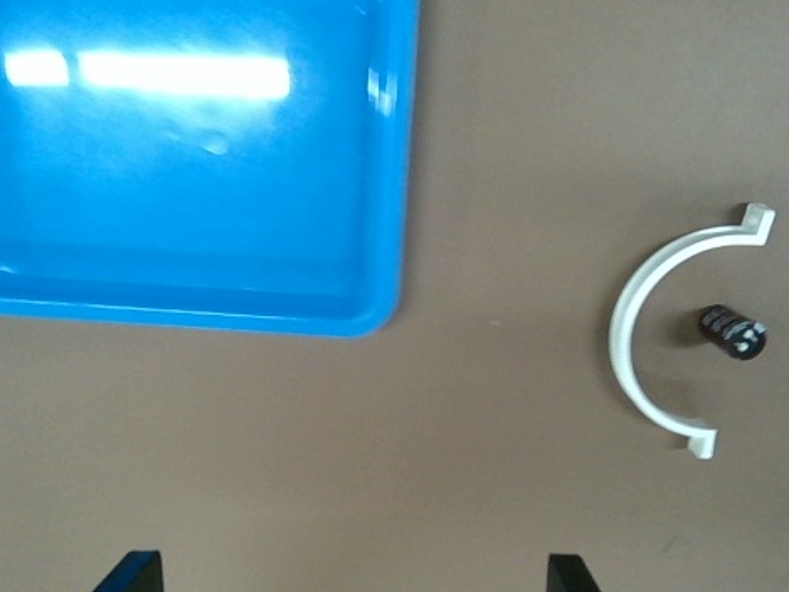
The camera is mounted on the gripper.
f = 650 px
Q: Would the white curved clip be on the right or left hand side of a person looking over the camera's shoulder?
A: right
Q: If the camera image were mistakenly flipped horizontally, would the capacitor appear to the left or right of the gripper?
A: left
Q: If this photo were flipped vertically, which side would the white curved clip be on, left or right?
A: right
Q: If the image is split into two equal columns numbered 0 and 1 from the right, which holds the capacitor, column 0 or column 1?
A: column 0
